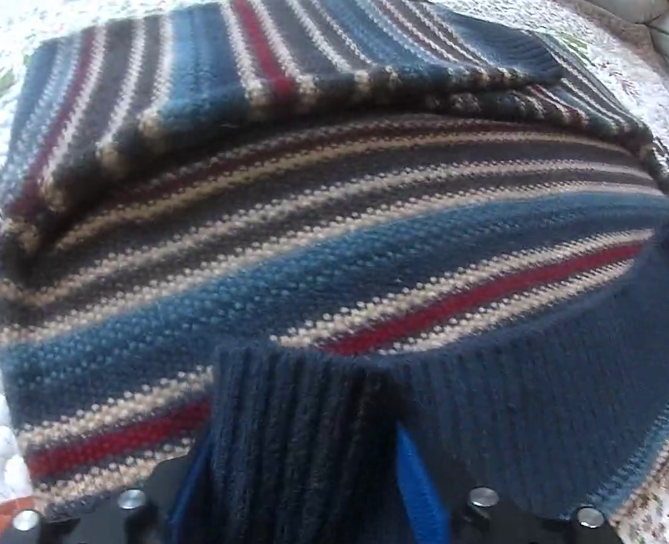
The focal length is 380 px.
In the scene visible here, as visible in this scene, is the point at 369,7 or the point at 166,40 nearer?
the point at 166,40

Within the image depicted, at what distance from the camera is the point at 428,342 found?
14.4 centimetres

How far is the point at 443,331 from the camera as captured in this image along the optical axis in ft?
0.484

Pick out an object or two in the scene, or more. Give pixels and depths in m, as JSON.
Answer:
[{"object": "striped knit sweater", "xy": [308, 250], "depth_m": 0.150}]

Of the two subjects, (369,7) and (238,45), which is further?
(369,7)

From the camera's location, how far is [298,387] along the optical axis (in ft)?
0.346

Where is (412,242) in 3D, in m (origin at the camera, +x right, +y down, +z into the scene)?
(0.034, -0.013, 0.162)

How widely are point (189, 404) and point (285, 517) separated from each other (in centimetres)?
4.9

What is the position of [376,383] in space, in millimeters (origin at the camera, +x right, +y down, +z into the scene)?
(13, 33, 110)

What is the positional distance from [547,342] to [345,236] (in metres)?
0.105

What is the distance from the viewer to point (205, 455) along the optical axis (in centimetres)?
9.3

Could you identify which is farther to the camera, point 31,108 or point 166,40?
point 166,40

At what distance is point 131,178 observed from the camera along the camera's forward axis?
0.144 m

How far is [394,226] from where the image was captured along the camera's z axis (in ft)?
0.537

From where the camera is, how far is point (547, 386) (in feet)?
0.472

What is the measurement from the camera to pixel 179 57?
178 mm

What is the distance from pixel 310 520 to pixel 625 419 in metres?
0.157

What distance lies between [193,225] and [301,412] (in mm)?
88
